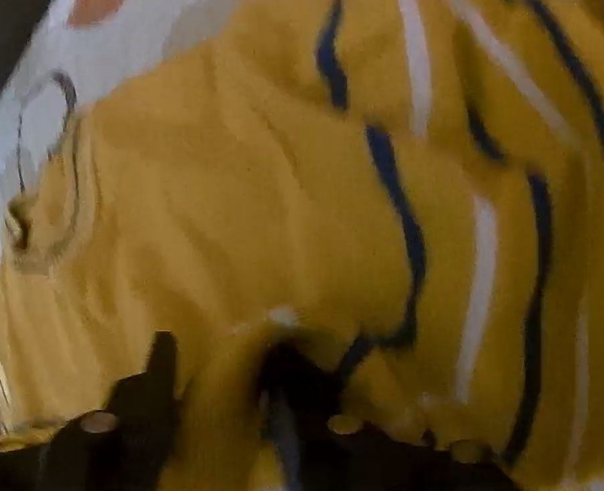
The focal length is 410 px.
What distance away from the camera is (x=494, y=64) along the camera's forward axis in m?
0.09

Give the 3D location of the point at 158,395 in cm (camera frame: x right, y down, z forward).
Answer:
(-3.3, 3.6, 8.8)

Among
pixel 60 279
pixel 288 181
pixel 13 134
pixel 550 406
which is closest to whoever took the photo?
pixel 550 406

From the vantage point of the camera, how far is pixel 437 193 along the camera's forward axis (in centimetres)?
8.9

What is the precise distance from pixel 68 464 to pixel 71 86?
24.8cm

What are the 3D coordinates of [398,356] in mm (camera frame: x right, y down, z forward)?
(26, 29, 104)

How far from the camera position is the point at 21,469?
0.06 m

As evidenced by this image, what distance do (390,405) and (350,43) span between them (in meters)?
0.09

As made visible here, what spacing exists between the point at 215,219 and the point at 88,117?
9.8 centimetres

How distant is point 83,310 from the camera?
0.575ft

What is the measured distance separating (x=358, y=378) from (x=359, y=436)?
2.5cm

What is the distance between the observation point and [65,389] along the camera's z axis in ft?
0.61

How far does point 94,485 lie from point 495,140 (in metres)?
0.12

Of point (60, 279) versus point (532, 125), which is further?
point (60, 279)

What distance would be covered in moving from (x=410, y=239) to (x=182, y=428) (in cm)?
7.2

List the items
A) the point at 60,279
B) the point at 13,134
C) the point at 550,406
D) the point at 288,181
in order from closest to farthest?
the point at 550,406 < the point at 288,181 < the point at 60,279 < the point at 13,134

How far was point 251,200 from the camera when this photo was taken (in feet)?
0.44

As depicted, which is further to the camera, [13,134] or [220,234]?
[13,134]

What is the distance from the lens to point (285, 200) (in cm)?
12.4

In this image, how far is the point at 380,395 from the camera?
0.10 m

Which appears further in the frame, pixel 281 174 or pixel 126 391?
pixel 281 174

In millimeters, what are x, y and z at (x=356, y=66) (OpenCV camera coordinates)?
(15, -43, 93)

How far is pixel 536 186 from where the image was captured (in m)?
0.09
